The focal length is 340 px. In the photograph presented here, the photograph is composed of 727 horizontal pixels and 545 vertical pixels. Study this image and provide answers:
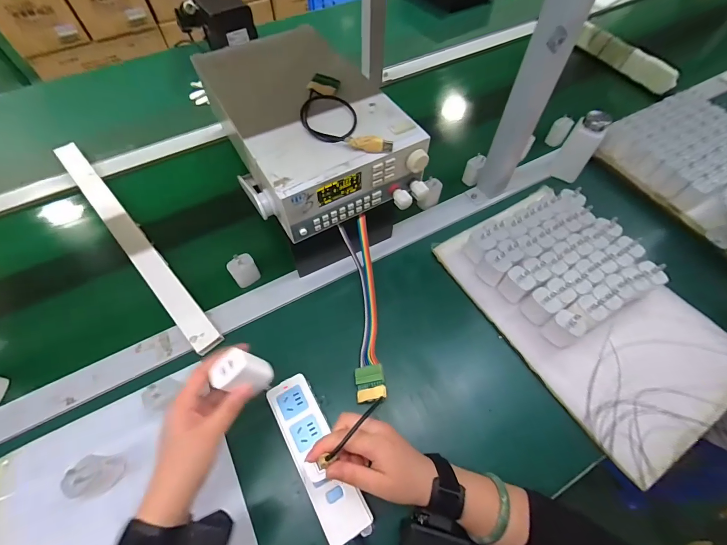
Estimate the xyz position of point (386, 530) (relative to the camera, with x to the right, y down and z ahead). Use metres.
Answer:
(0.028, 0.306, 0.398)

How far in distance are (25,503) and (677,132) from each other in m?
1.171

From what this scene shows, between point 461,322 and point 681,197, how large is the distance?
0.490 m

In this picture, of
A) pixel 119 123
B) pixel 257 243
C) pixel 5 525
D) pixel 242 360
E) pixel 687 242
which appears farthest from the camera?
pixel 119 123

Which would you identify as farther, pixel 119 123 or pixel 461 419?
pixel 119 123

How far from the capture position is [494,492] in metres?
0.366

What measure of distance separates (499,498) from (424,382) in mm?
158

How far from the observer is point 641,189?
0.647m

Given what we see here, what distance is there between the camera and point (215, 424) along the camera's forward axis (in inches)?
12.98

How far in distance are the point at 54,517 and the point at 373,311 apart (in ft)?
1.478

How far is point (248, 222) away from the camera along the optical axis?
0.798m

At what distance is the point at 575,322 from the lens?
448 millimetres

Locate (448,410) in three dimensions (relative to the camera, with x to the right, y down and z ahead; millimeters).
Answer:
(116, 189, 461)

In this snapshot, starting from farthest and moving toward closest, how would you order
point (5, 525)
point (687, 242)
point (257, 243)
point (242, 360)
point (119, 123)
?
point (119, 123) → point (257, 243) → point (687, 242) → point (5, 525) → point (242, 360)

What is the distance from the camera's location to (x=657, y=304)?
50.5cm

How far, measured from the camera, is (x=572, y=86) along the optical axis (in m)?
0.951

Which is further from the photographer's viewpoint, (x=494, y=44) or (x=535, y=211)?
(x=494, y=44)

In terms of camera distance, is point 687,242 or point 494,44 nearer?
point 687,242

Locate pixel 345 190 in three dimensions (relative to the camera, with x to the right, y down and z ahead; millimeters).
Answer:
(-23, -107, 437)

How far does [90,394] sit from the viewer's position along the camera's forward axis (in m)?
0.477

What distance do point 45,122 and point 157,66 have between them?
0.335 metres

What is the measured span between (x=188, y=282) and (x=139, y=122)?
625 millimetres

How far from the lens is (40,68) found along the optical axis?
1556 millimetres
